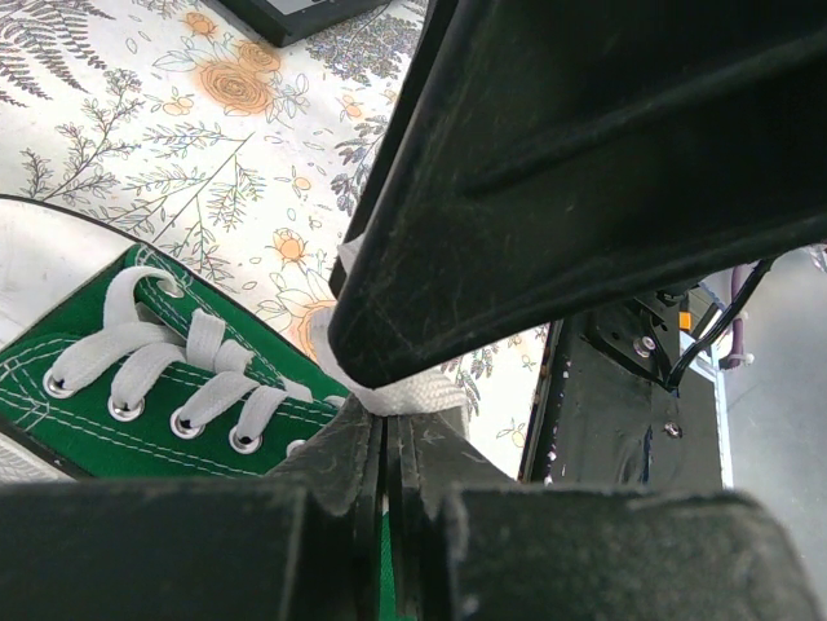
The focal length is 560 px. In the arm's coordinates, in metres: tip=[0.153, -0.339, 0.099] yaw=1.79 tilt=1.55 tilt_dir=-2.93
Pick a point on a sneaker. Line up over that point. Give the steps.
Sneaker: at (78, 361)
Going straight down, the gripper lands at: (394, 386)
Gap right in the picture: about -0.079 m
Gap up in the picture: about 0.007 m
Picture right, in the arm's axes = (cos(yaw), sin(yaw)) = (cos(1.79), sin(1.79)) = (-0.217, 0.976)
Picture up, in the arm's axes = (-sin(yaw), cos(yaw)) = (-0.976, -0.217)
Move = gap right * picture right + gap up * picture up = -0.079 * (-0.217, 0.976) + 0.007 * (-0.976, -0.217) = (0.010, -0.079) m
New position = tip + move = (0.153, -0.339) + (0.010, -0.079) = (0.163, -0.418) m
Distance to move = sqrt(0.010^2 + (-0.079)^2) = 0.080 m
Lined up before the move (within 0.02 m)? 0.080 >= 0.02, so no
